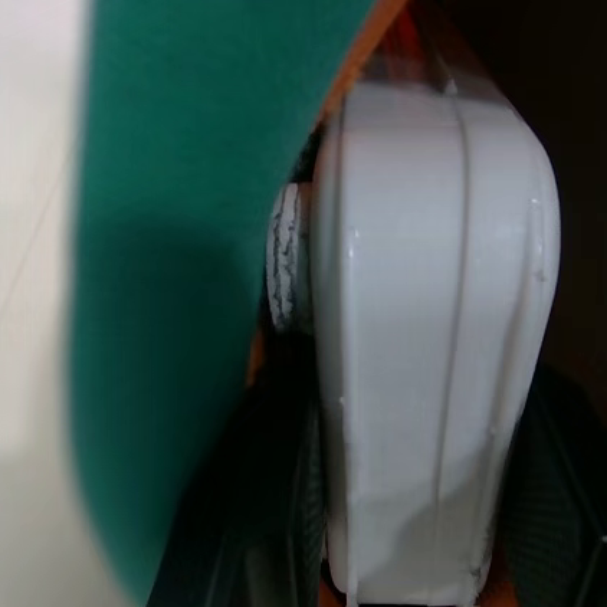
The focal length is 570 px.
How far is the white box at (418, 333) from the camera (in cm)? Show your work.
Actual span ~ 2.7 cm
Opposite edges: (314, 333), (542, 333)
Span in pixels = 542 - 314 = 228 px
Distance = focal length * actual span / span in pixels = 570 * 2.7 / 228 = 6.8 cm
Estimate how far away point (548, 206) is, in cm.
6.4
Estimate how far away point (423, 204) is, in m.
0.062
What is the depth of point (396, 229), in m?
0.061
